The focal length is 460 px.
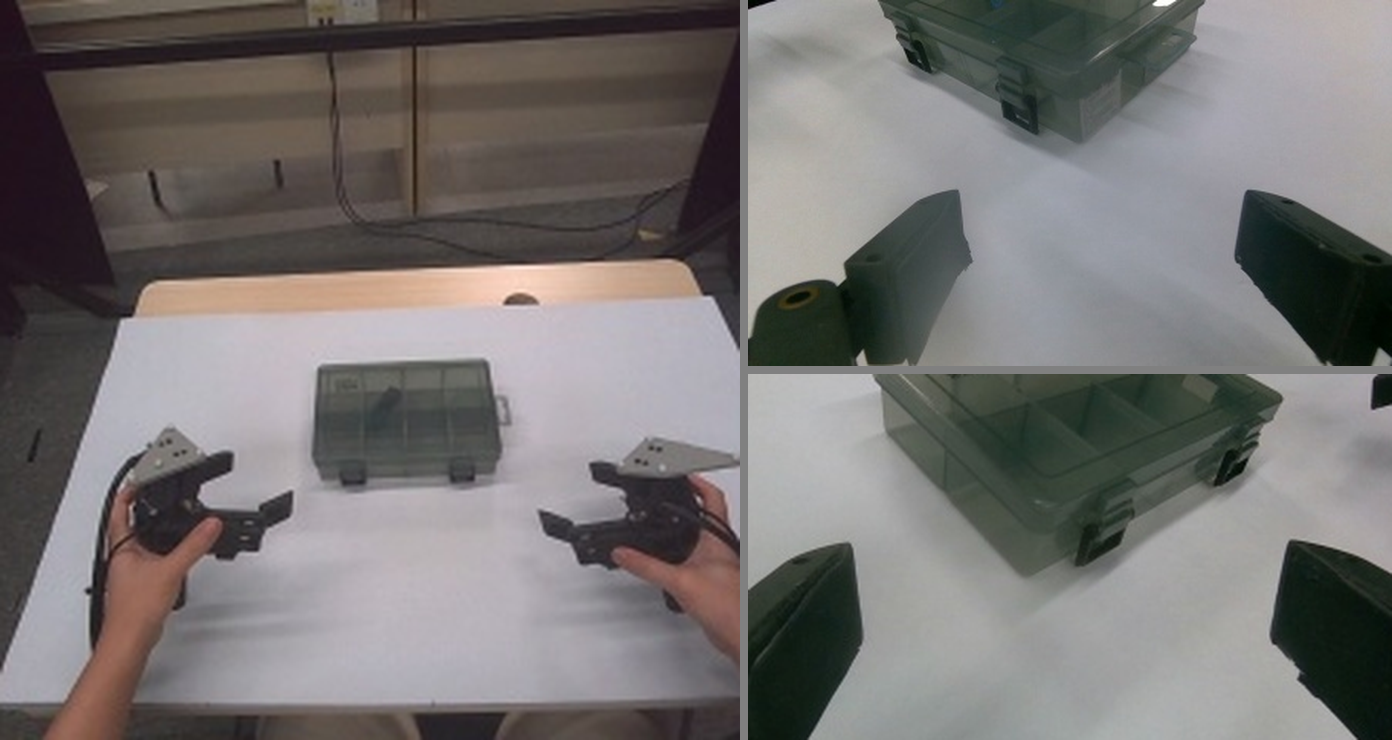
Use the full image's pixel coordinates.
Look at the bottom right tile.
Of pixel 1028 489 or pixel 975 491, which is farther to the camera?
pixel 975 491

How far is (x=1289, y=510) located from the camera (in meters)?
0.286

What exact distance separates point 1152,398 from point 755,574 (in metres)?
0.226

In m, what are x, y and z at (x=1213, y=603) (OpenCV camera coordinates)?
(0.065, 0.021, 0.220)

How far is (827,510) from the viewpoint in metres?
0.197

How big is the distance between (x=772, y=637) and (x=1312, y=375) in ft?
1.661

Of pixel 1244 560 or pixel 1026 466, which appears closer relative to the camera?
pixel 1026 466

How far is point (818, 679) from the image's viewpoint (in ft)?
0.242

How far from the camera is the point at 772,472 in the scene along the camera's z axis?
0.203m

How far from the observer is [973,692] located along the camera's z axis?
0.529 ft

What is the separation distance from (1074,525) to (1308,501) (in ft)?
0.598

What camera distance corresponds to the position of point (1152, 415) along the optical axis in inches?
10.66

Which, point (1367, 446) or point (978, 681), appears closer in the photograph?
point (978, 681)

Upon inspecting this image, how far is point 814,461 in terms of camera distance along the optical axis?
21.4 centimetres

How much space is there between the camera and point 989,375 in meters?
0.221

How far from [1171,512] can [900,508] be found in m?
0.142

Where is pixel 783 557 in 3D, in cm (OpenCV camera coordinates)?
(-11.7, 0.0, 17.6)
